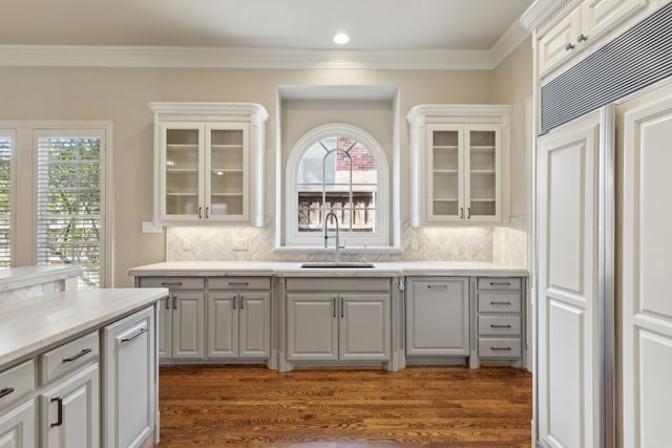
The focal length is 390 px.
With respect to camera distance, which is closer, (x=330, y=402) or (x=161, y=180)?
(x=330, y=402)

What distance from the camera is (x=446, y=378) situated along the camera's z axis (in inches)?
126

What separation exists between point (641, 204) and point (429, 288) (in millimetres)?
2105

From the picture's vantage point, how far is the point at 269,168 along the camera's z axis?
3.92 m

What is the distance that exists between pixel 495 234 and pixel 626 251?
254 centimetres

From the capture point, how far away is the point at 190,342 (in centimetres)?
334

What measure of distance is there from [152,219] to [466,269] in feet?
9.99

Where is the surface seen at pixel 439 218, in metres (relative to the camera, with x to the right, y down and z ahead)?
(0.98, -0.05, 3.69)

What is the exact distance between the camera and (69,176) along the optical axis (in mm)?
3844

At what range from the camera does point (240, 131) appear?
3676 millimetres

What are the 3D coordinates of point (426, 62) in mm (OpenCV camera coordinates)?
(918, -1635, 3924)

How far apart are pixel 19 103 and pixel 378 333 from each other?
13.7 ft

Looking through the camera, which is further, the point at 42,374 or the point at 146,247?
the point at 146,247

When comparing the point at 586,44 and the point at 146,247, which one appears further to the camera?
the point at 146,247

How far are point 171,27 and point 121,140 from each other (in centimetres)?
122

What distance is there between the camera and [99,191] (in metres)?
3.86

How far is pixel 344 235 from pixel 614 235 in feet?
9.63

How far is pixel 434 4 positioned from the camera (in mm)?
3076

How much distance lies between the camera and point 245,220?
3650 mm

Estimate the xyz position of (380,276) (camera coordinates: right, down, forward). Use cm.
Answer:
(38, 45, 330)

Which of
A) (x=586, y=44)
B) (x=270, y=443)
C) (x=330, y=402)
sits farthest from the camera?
(x=330, y=402)

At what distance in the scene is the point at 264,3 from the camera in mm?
3062

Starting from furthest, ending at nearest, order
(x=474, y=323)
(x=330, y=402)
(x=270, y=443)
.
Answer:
(x=474, y=323) > (x=330, y=402) > (x=270, y=443)
